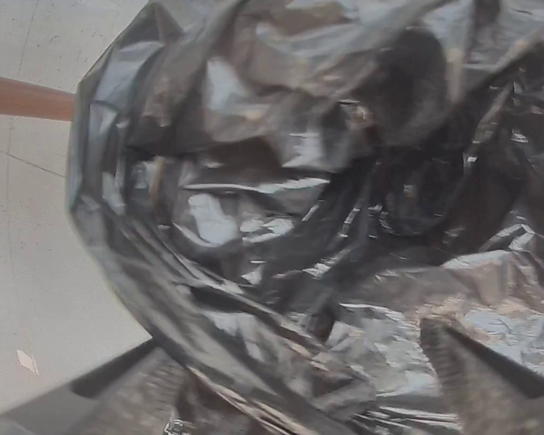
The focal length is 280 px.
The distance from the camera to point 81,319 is 41.6 cm.
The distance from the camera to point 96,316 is 41.0 cm.
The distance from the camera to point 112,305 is 39.9 cm.
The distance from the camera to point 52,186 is 34.8 cm.
